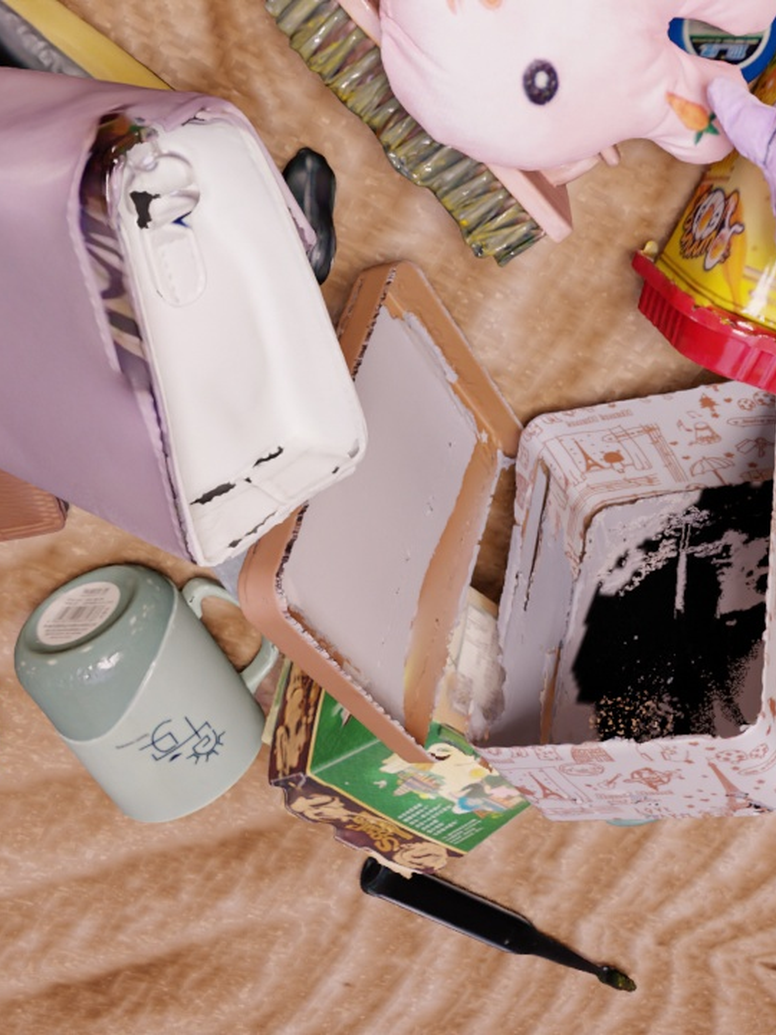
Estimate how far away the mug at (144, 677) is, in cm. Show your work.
Edge pixels: (64, 583), (231, 787)
Physical size ≈ 12.9 cm
Size in the image = √((231 - 64)² + (787 - 583)²) = 264 px
Focal length ≈ 1320 px
Depth = focal length · physical size / size in the image = 1320 · 12.9 / 264 = 64.5 cm
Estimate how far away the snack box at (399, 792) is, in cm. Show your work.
Edge pixels: (469, 590), (469, 852)
Physical size ≈ 12.6 cm
Size in the image = 852 - 590 = 262 px
Depth = focal length · physical size / size in the image = 1320 · 12.6 / 262 = 63.5 cm
